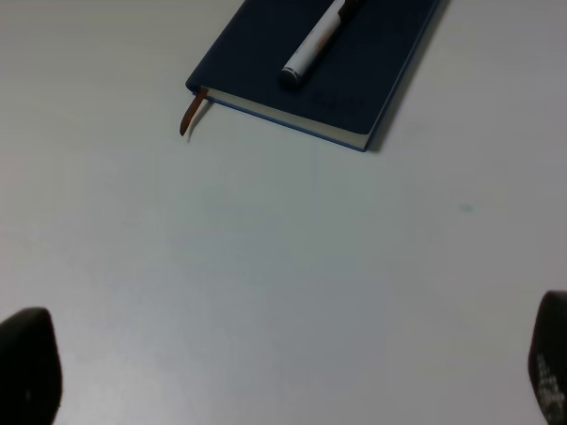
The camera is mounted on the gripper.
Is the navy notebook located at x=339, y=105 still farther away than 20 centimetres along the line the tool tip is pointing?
Yes.
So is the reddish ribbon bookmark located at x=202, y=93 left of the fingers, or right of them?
Left.
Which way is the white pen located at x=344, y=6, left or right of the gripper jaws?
Right.
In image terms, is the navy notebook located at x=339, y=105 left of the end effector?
No.
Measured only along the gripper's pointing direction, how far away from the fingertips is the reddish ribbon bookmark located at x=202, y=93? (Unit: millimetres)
339 millimetres.
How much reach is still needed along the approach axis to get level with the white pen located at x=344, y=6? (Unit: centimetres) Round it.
38 centimetres.
